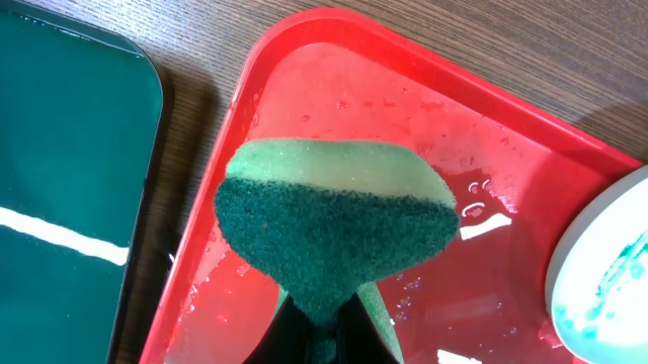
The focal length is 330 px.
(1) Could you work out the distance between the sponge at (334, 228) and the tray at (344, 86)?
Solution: approximately 139 millimeters
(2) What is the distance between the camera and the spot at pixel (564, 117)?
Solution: approximately 215 millimeters
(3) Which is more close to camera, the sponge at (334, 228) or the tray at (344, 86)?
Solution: the sponge
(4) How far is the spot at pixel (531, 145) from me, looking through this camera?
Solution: approximately 214 millimeters
